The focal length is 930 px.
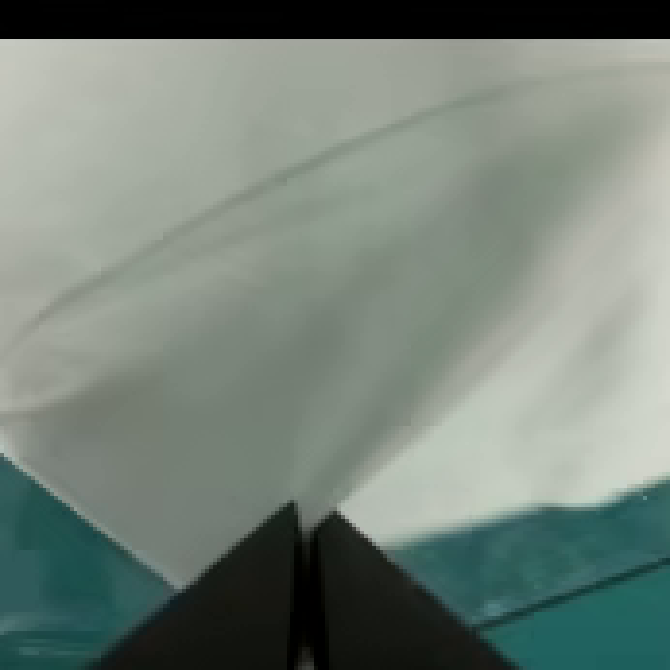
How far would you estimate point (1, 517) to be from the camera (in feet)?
0.74

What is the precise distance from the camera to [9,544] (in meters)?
0.23

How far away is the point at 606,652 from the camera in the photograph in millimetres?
278

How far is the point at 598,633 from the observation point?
274mm

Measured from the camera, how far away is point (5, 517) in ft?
0.74

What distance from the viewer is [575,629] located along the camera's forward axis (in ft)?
0.90

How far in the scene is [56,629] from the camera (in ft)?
0.79

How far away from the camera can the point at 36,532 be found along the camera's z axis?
0.23m

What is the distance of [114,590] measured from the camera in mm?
240

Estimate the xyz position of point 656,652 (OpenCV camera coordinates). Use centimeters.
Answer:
(9.8, 9.7, 28.1)
